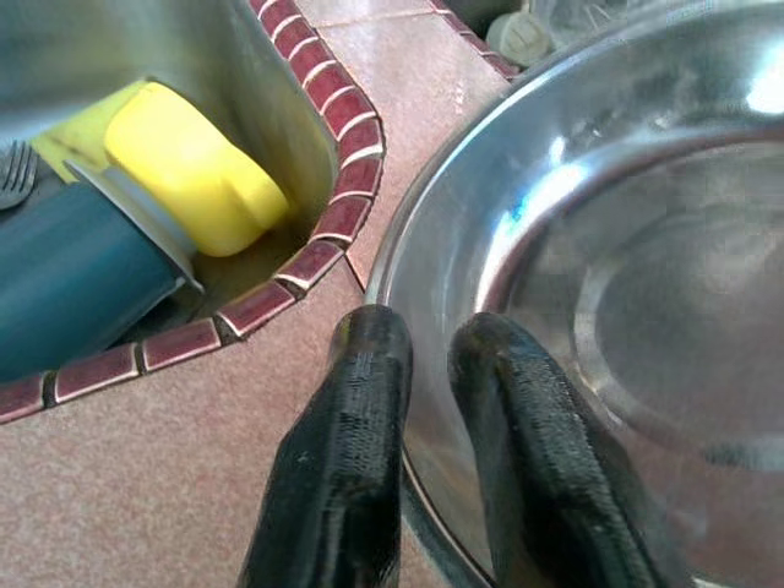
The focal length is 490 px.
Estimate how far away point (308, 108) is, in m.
0.206
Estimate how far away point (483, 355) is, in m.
0.082
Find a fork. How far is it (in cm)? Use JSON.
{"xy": [17, 158], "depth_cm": 35.8}
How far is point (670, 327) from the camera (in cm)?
13.3
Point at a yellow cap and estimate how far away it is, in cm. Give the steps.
Location: (211, 186)
Edges: (160, 202), (226, 138)
Span in pixels = sqrt((226 - 160)^2 + (202 - 138)^2) = 92 px
Real span ≈ 4.9 cm
Distance = focal length * real span / span in pixels = 490 * 4.9 / 92 = 26.1 cm
